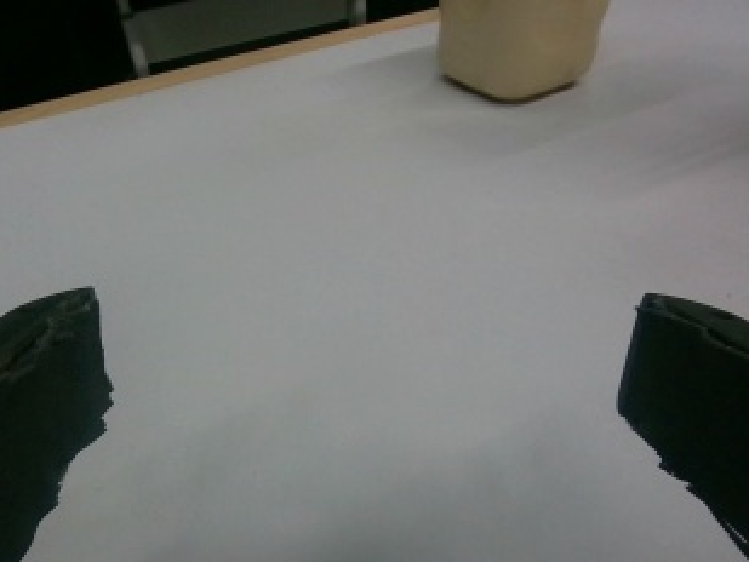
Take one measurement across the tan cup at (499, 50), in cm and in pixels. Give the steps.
Real size ~ 9.6 cm
Opposite edges: (439, 50), (595, 50)
Size in pixels = 595 - 439 = 156 px
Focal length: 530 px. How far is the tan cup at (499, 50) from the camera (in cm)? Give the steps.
Distance from the camera = focal length * real size / size in pixels = 530 * 9.6 / 156 = 32.6 cm
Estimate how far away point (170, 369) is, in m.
0.194
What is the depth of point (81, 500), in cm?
15.8
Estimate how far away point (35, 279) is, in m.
0.241
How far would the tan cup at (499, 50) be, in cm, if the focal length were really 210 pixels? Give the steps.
Distance from the camera = focal length * real size / size in pixels = 210 * 9.6 / 156 = 12.9 cm
